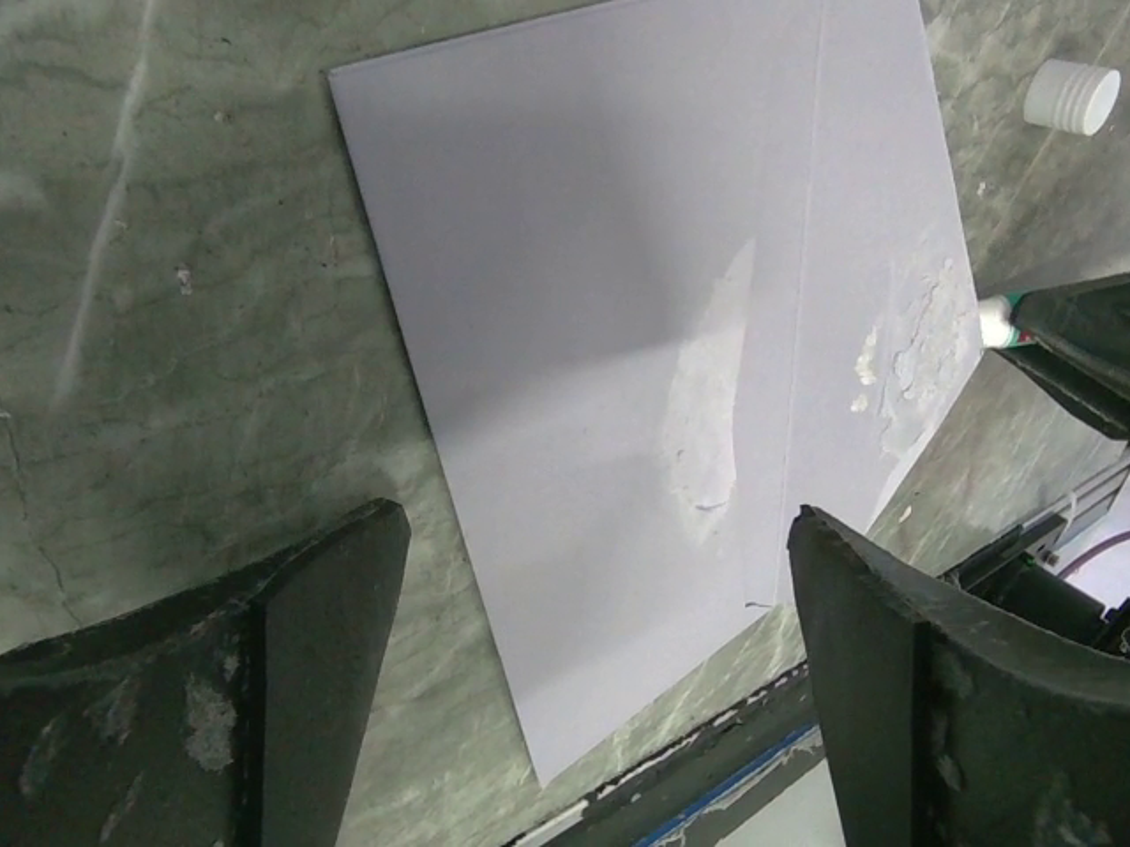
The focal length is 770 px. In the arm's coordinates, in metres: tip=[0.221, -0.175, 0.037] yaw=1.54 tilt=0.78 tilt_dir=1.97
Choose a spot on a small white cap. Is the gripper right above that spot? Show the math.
Small white cap: at (1072, 89)
Spot straight below the gripper: (509, 450)
Error right in the picture: about 0.201 m
Error up in the picture: about 0.056 m
Picture right, in the arm's axes = (cos(yaw), sin(yaw)) = (cos(1.54), sin(1.54)) = (0.031, 1.000)
Picture up, in the arm's axes = (-sin(yaw), cos(yaw)) = (-1.000, 0.031)
Move = error right * picture right + error up * picture up = 0.201 * (0.031, 1.000) + 0.056 * (-1.000, 0.031) = (-0.050, 0.203) m
Goal = tip + move = (0.221, -0.175) + (-0.050, 0.203) = (0.171, 0.028) m
Distance to move = sqrt((-0.050)^2 + 0.203^2) = 0.209 m
Lined up (within 0.02 m)? 0.209 >= 0.02, so no
